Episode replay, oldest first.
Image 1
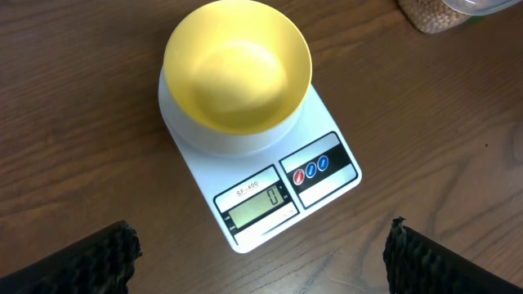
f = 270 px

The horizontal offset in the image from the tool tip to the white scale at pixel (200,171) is 59 mm to the left.
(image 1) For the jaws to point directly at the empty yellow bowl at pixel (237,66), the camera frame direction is up.
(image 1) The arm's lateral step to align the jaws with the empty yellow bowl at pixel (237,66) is 25 mm to the left.
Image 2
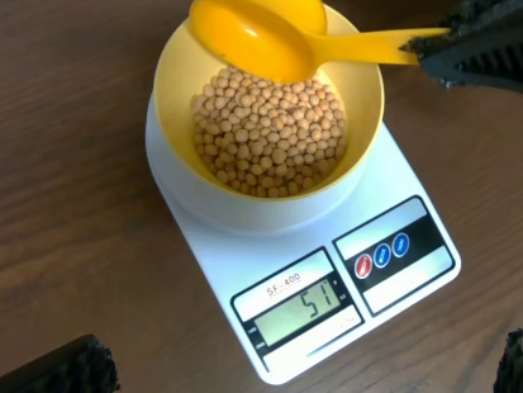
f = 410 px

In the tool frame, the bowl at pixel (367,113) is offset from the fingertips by 34 mm to the right, 25 mm up and 162 mm forward.
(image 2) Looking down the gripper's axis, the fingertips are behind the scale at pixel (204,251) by 145 mm.
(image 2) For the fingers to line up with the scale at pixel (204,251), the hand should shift 62 mm to the left.
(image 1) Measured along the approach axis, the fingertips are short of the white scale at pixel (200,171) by 145 mm.
